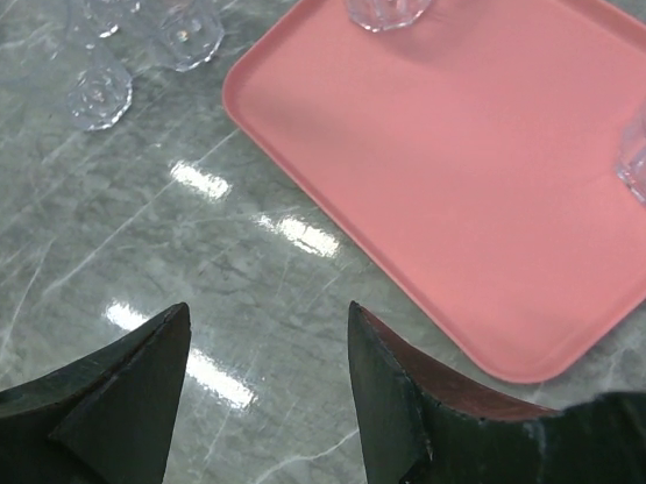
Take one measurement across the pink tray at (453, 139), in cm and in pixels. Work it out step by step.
True size ≈ 21.9 cm
Edges: (368, 253), (613, 8)
Size in pixels = √((613 - 368)² + (253 - 8)²) = 346 px
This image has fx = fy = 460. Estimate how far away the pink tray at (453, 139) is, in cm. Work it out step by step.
Distance from the camera = focal length × true size / size in pixels = 460 × 21.9 / 346 = 29.1 cm
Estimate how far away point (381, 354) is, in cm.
9.8
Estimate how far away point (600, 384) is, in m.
0.260
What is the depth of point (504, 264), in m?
0.284
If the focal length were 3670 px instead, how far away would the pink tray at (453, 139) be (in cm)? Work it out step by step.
Distance from the camera = focal length × true size / size in pixels = 3670 × 21.9 / 346 = 232.3 cm
